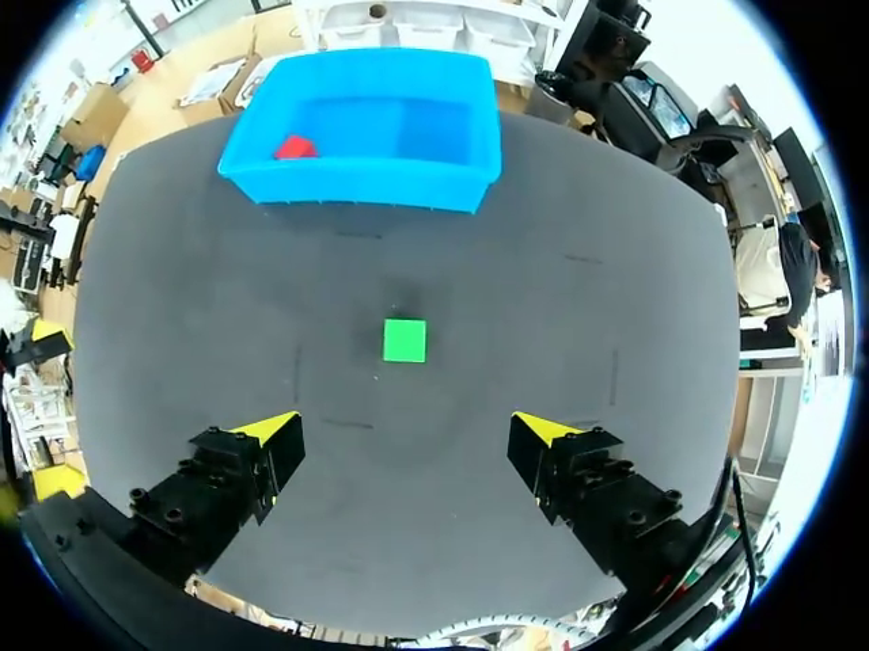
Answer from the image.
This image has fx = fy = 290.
How wide is the small green cube at pixel (402, 339) where the fingers would close on it in centimeters?
3.0
How far into the scene is the blue plastic box, counting from the camera in centimeters?
20.6
What's the camera depth reading for the small red cube at pixel (293, 147) in centimeters?
21.3
